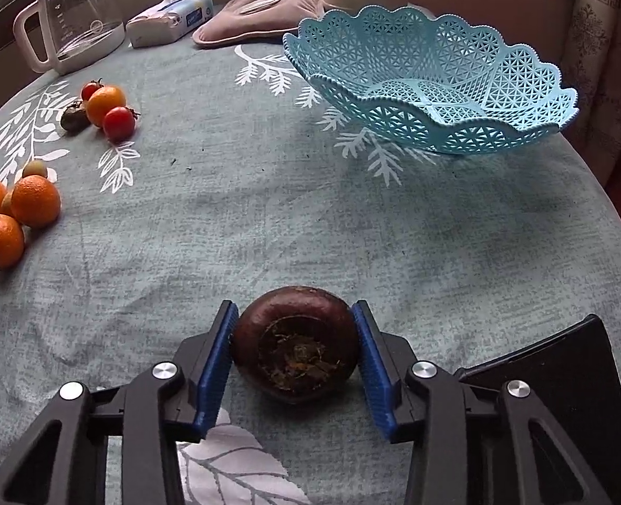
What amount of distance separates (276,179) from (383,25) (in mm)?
203

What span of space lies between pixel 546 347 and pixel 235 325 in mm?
118

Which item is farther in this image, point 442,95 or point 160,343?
point 442,95

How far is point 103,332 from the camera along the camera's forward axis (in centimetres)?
12.8

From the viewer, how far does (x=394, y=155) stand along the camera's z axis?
19.3 centimetres

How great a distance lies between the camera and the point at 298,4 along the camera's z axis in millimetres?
309

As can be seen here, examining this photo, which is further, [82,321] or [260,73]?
[260,73]

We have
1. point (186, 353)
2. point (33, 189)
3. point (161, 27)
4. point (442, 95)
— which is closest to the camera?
point (186, 353)

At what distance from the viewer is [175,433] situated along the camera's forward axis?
6.4 cm

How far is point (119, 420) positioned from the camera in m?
0.062

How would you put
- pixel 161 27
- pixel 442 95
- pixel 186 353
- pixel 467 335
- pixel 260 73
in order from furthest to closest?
pixel 161 27, pixel 260 73, pixel 442 95, pixel 467 335, pixel 186 353

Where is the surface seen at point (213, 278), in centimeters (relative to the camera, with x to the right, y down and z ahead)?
(-4.5, 1.3, 14.5)

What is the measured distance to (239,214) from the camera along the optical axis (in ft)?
0.568

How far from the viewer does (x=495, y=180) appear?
7.01 inches

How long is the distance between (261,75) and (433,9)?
56.2cm

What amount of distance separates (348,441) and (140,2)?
2.654 ft

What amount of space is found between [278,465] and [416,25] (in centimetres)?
34.9

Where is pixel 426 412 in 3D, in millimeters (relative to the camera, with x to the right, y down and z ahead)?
(28, 38, 67)

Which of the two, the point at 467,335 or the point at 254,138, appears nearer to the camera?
the point at 467,335

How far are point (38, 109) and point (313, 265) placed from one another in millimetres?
456

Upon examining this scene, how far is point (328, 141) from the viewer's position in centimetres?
20.4

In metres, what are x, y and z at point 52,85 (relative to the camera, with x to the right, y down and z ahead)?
(-0.413, -0.261, 0.343)

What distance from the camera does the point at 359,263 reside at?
5.97 inches
